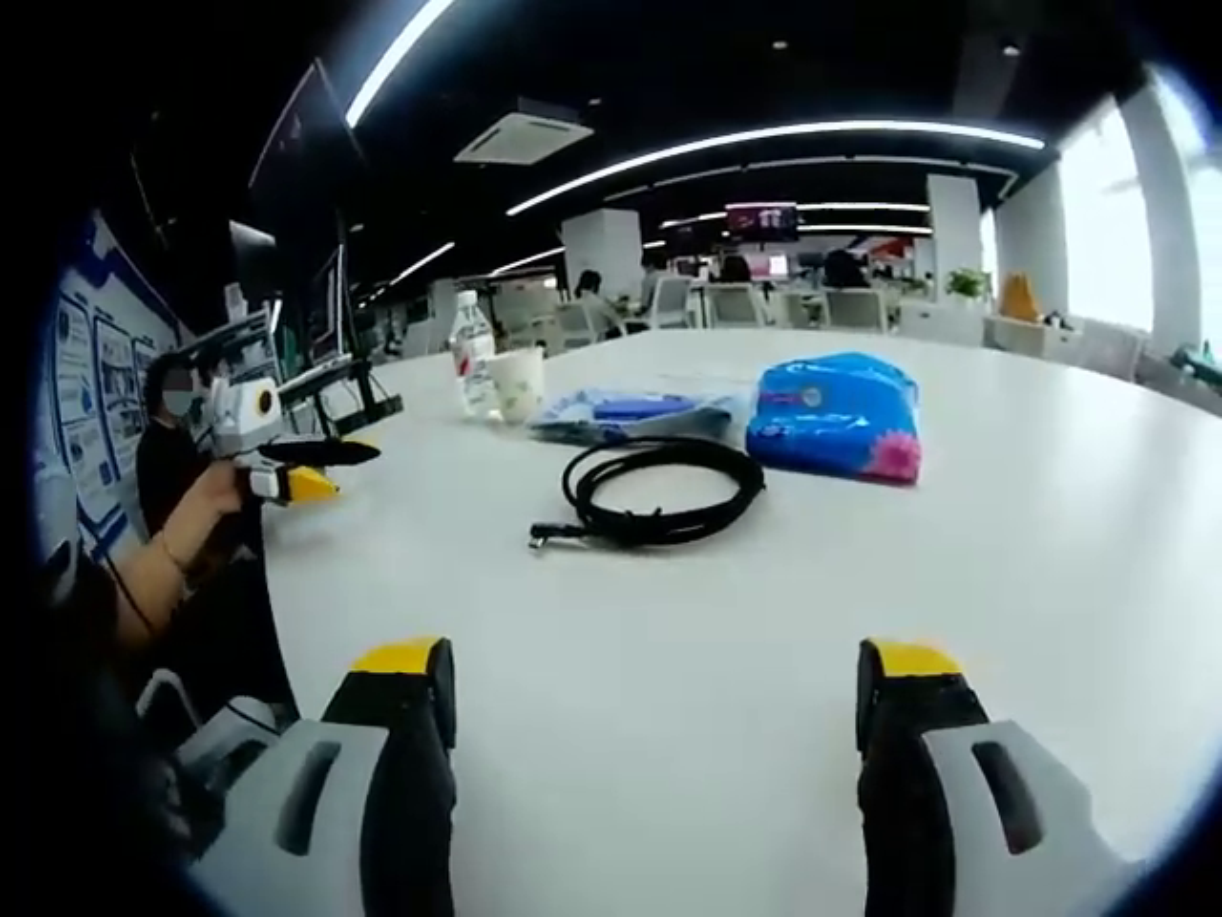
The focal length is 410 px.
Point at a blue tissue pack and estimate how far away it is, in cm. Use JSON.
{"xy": [833, 415], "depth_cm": 27.1}
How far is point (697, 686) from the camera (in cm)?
13.6
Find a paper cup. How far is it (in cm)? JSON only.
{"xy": [516, 371], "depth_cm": 45.5}
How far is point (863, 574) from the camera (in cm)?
17.6
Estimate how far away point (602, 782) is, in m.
0.102
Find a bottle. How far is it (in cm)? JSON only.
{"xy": [472, 344], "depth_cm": 48.3}
